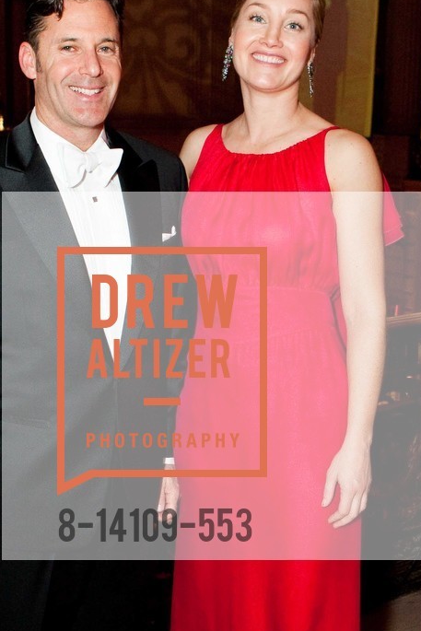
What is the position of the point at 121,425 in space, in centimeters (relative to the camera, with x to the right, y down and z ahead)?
(-22, 27, 241)

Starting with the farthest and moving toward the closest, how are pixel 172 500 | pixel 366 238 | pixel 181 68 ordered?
pixel 181 68
pixel 172 500
pixel 366 238

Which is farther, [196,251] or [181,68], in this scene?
[181,68]

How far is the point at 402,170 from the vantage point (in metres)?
11.4

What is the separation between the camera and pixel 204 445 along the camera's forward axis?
246 cm

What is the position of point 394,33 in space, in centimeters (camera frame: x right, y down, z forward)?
(205, -314, 1129)

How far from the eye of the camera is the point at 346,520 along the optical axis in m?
2.32

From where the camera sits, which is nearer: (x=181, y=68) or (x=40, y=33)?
(x=40, y=33)

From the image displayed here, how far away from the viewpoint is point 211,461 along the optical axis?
2453 millimetres

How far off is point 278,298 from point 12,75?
1919 cm

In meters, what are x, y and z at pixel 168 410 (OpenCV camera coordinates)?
(-0.11, 0.25, 2.58)

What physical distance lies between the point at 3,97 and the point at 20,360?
19.1 meters

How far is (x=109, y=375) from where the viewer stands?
7.65 ft

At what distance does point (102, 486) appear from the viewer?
2399 mm

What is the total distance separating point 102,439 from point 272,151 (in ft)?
2.62

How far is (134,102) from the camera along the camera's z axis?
523 inches

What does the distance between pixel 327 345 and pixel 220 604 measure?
737 mm

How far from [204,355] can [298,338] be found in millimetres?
261

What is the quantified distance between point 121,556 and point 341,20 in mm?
10182

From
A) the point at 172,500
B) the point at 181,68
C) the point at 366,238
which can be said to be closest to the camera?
the point at 366,238

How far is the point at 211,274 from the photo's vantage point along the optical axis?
94.9 inches

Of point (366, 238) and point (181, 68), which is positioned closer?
point (366, 238)

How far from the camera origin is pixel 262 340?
2328 mm
